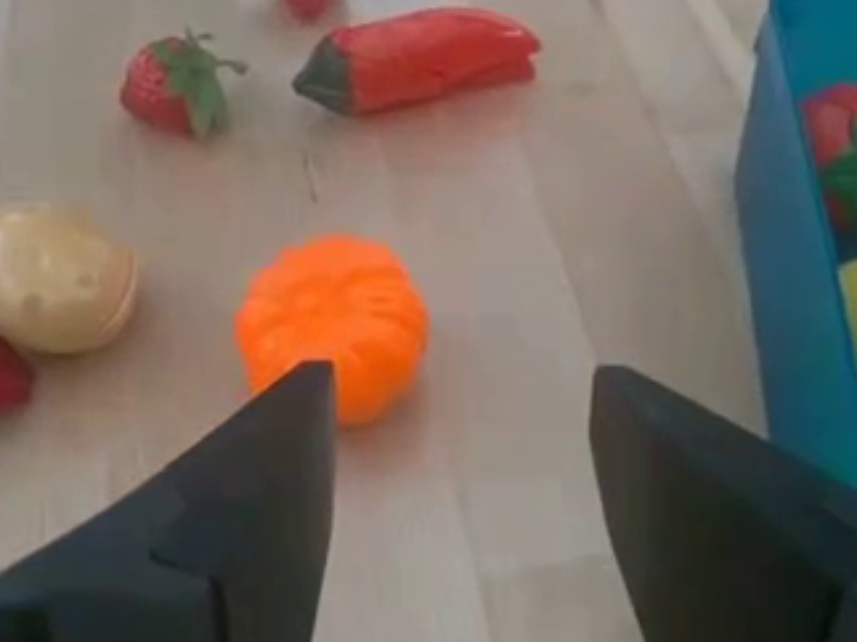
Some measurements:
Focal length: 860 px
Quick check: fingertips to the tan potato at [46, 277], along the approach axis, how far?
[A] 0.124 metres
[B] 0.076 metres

A

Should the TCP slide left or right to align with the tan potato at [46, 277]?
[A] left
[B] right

A

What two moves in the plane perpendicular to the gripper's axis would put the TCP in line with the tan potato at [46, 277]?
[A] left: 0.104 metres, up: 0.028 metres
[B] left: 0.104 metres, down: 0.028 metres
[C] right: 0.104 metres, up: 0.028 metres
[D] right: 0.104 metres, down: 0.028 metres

B

